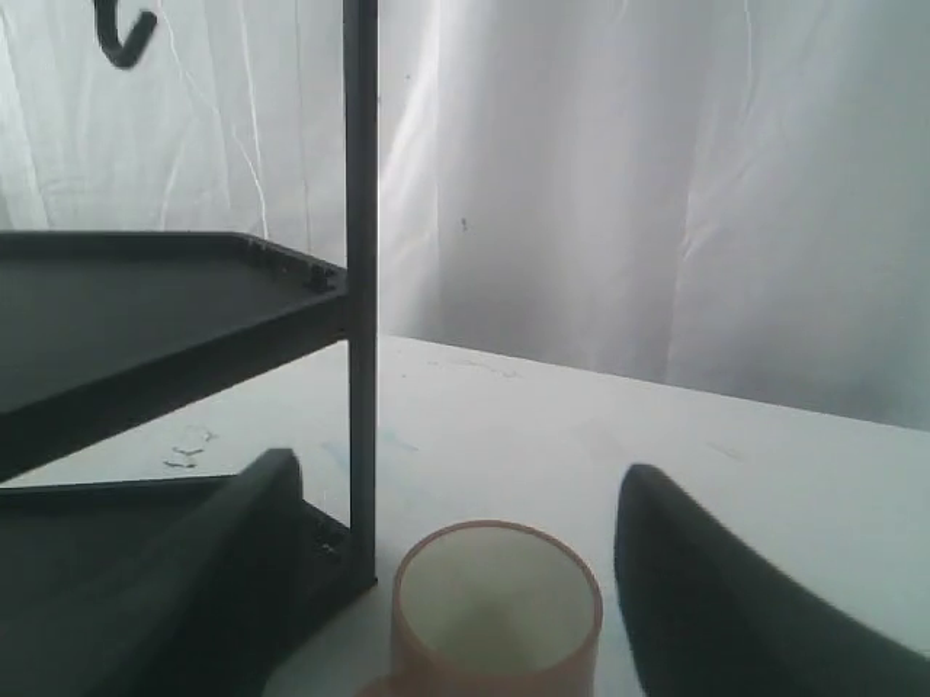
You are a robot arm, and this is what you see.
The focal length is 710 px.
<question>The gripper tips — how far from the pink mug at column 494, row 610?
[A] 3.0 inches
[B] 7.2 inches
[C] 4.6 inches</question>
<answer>B</answer>
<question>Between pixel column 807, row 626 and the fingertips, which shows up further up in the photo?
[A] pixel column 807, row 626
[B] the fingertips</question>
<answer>B</answer>
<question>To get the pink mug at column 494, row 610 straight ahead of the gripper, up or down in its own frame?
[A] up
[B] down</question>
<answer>B</answer>
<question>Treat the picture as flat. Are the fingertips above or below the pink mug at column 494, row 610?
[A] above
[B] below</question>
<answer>A</answer>
